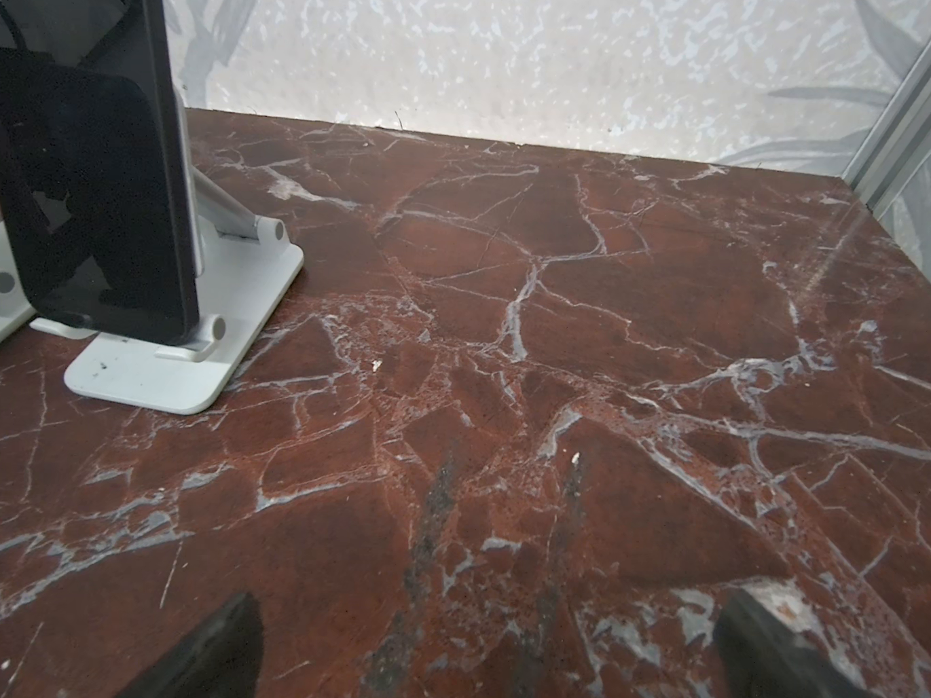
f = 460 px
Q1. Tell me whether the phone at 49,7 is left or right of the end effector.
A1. left

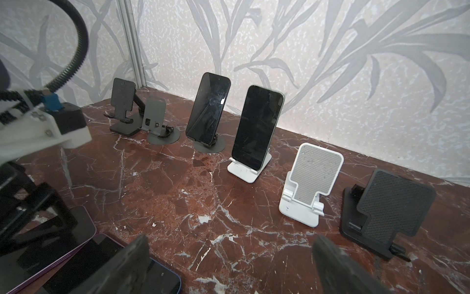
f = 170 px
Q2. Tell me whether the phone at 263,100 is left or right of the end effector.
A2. right

